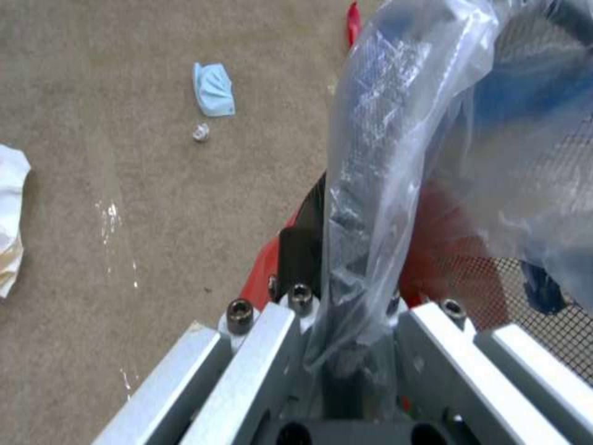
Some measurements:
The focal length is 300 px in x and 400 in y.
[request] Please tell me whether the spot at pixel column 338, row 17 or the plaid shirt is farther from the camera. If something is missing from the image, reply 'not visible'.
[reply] not visible
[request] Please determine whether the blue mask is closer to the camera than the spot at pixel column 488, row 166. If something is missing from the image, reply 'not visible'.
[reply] no
